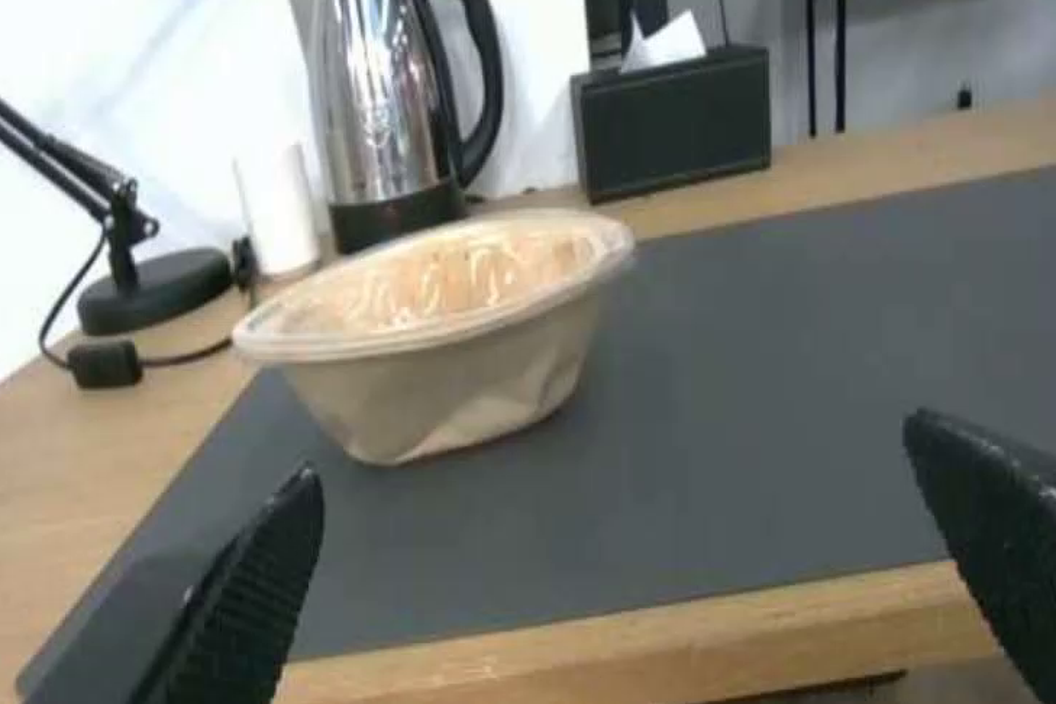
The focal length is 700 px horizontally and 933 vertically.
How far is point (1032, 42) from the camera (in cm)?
260.2
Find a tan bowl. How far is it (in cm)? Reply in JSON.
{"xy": [433, 342], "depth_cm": 30.2}
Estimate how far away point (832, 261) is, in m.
0.485
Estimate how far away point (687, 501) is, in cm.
29.7
